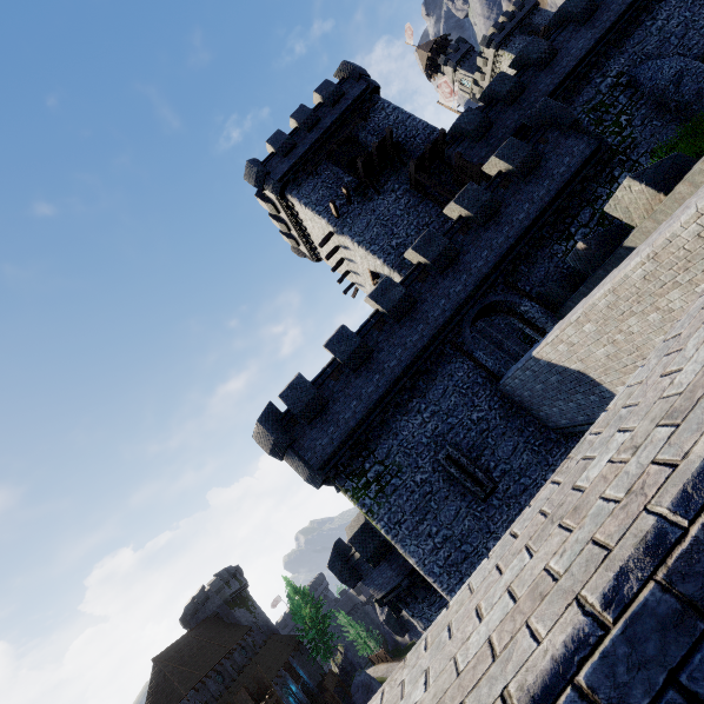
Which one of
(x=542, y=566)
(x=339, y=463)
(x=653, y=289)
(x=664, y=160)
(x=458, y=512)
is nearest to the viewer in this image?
(x=542, y=566)

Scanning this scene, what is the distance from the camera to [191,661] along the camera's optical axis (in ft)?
144

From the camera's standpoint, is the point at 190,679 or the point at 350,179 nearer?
the point at 350,179

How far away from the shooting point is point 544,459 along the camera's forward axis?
15003 mm

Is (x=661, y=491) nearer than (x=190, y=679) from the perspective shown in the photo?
Yes

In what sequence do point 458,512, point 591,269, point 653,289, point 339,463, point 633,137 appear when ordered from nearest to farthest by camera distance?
point 653,289 → point 591,269 → point 458,512 → point 339,463 → point 633,137

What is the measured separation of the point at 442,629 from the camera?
1.56m

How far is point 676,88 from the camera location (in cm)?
1997

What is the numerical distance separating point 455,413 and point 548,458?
3.92 metres

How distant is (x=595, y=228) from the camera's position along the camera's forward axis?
666 inches

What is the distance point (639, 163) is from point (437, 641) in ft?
87.2

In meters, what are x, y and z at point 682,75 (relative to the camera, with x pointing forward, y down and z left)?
(19.69, -14.58, -17.45)

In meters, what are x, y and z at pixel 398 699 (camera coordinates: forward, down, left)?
(1.43, 1.31, -0.18)

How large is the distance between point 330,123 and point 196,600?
63.0m

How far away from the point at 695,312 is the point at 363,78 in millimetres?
31647

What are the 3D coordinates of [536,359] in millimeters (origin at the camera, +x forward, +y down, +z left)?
(10462, 203, -5144)

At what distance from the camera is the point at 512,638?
1.06 meters

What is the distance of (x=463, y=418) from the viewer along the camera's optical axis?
16.0 metres

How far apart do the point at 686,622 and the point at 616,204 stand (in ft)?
39.2

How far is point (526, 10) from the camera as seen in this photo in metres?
59.1

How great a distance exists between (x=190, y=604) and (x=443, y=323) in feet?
196

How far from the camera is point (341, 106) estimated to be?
2655 centimetres

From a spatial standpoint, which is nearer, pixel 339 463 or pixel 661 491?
pixel 661 491
